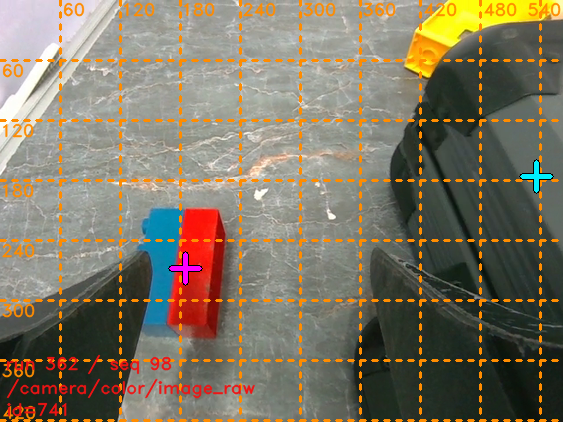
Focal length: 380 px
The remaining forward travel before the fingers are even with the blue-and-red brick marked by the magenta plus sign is 19 mm.
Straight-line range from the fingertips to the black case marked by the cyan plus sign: 100 mm.
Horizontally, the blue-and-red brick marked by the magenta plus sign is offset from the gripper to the left.
